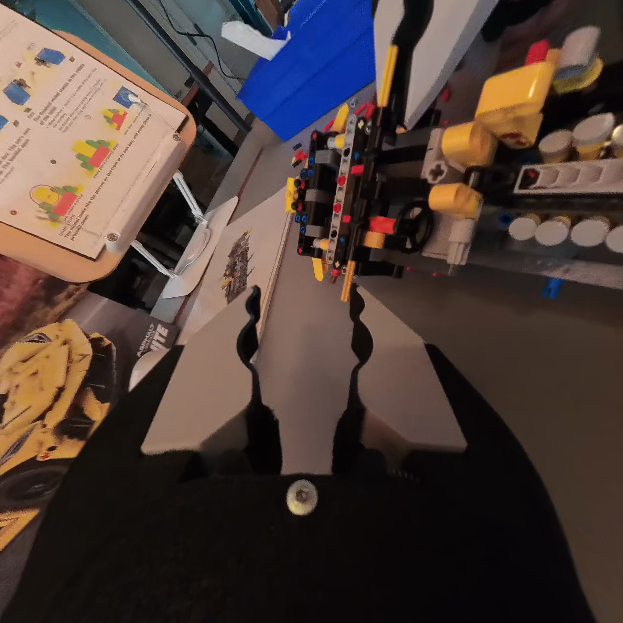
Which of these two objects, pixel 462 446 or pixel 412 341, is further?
pixel 412 341

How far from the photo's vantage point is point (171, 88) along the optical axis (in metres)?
3.72

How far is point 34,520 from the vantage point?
0.28 m

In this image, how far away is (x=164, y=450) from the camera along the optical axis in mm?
61

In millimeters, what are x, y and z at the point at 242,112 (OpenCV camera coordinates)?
(-1177, -3368, 4522)

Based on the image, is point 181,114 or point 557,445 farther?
point 181,114

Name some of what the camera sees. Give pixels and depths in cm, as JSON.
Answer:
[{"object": "blue bin", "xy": [310, 71], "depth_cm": 37.3}, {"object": "lego chassis", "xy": [386, 206], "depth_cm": 14.6}]

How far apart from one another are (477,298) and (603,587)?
0.387 feet

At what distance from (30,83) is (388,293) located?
1.835 ft

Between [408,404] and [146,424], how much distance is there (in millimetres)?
67

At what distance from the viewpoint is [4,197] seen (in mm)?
334

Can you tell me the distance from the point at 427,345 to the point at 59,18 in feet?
16.90

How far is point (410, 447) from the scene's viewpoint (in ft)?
0.20

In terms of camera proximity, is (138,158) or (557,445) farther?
(138,158)

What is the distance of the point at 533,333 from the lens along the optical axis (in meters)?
0.13

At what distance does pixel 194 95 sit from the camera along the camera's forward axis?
169.8 cm

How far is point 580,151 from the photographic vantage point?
79 mm

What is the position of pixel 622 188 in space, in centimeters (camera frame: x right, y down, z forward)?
(8.1, -3.2, 7.0)
